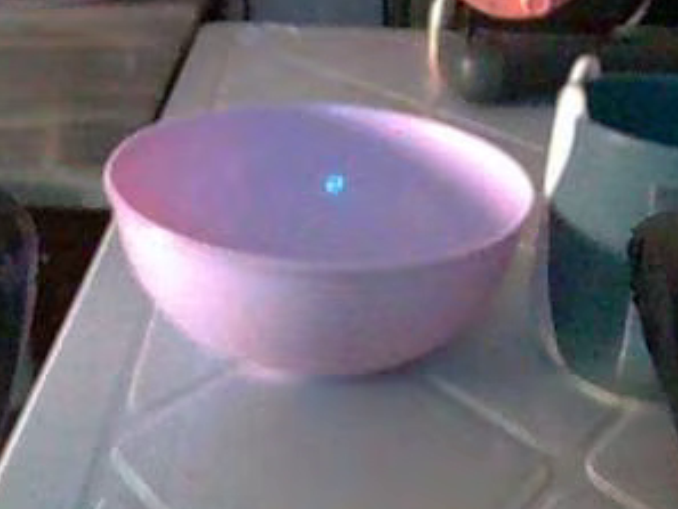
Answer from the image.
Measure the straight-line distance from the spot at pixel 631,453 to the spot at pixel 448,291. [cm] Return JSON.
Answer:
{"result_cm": 7.0}
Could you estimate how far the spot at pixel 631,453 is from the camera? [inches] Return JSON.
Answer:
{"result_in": 10.8}
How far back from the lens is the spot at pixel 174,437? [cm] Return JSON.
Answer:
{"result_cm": 27.0}
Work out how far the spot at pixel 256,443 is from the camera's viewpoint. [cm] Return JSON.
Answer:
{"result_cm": 26.7}
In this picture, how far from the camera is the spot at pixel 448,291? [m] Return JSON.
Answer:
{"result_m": 0.265}
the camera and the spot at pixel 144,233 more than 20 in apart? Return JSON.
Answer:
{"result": false}
